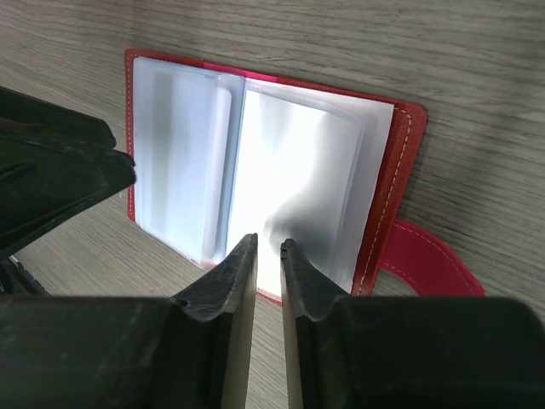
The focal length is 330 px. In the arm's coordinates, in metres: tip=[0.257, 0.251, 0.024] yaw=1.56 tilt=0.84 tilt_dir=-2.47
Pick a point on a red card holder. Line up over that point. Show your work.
Red card holder: at (396, 246)
Going straight down, the gripper lands at: (272, 242)
Error right in the image ≈ 0.053 m
Error up in the image ≈ 0.009 m
Image right, in the arm's axes = (cos(yaw), sin(yaw)) = (cos(1.56), sin(1.56)) = (0.011, 1.000)
Image up, in the arm's axes = (-sin(yaw), cos(yaw)) = (-1.000, 0.011)
Move = error right × image right + error up × image up = 0.053 × (0.011, 1.000) + 0.009 × (-1.000, 0.011) = (-0.008, 0.053) m
New position = tip + move = (0.257, 0.251) + (-0.008, 0.053) = (0.249, 0.304) m
Length of the move = √((-0.008)² + 0.053²) = 0.054 m
Lined up before moving (within 0.02 m)? 0.054 ≥ 0.02, so no
